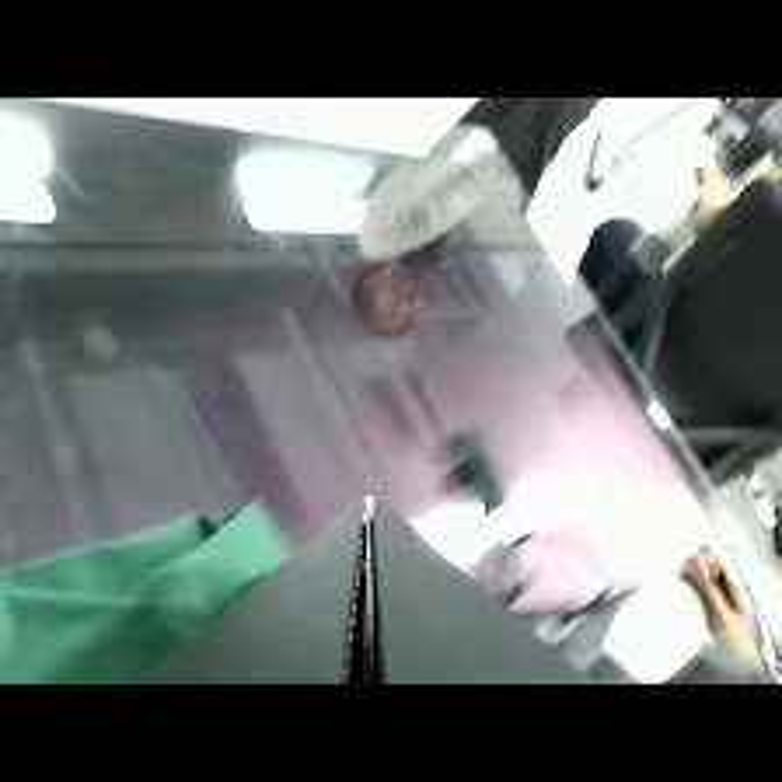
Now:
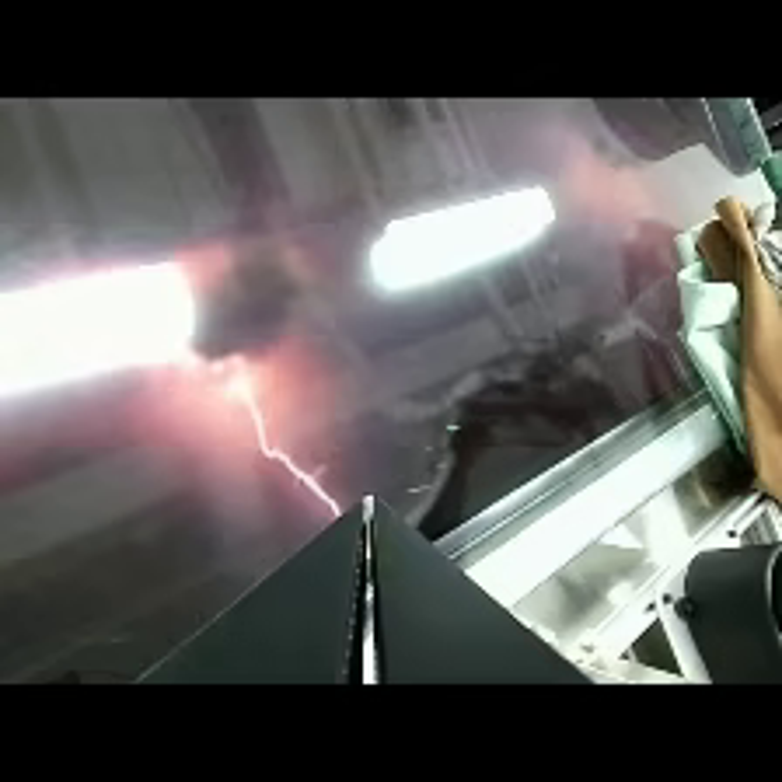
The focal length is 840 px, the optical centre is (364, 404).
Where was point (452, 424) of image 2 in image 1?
out of view
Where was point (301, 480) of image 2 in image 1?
out of view
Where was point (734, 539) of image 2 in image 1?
out of view
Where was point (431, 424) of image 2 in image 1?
out of view
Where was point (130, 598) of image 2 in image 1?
out of view
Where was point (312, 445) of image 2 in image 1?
out of view
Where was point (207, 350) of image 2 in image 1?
out of view
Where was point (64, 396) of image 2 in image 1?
out of view
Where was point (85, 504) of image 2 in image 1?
out of view
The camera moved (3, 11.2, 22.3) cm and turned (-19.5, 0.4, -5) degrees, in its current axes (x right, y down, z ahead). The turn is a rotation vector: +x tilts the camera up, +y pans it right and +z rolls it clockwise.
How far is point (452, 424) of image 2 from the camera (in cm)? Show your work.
Match in image 1: out of view, so can't triangulate
Depth by eye ≈ 60.6 cm
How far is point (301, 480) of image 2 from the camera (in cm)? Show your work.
Match in image 1: out of view, so can't triangulate
Depth by eye ≈ 51.4 cm
